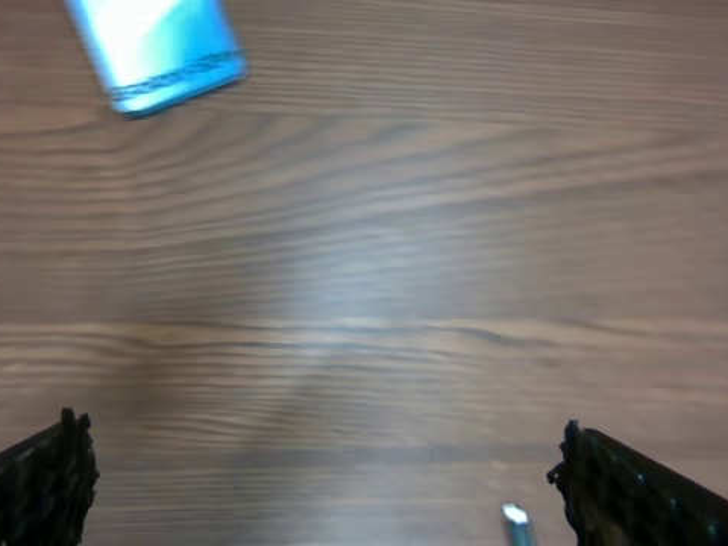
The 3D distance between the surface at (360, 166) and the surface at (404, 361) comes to 0.117 m.
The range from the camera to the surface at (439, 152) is 0.301 m.
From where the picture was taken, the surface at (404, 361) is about 0.286 m away.
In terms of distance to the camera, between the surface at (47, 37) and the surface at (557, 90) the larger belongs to the surface at (557, 90).
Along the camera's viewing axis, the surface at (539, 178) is 0.310 m out.
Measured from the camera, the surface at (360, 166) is 0.293 m away.
